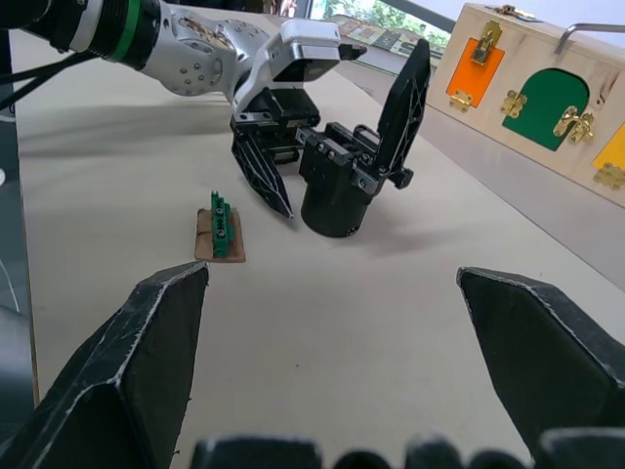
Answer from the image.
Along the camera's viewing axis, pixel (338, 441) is 17.3cm out.
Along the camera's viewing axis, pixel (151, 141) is 32.6cm out.
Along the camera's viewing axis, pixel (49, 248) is 21.9cm out.
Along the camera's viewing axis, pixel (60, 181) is 26.3cm out.
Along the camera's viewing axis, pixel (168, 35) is 29.0cm out.
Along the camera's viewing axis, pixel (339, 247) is 27.6cm out.
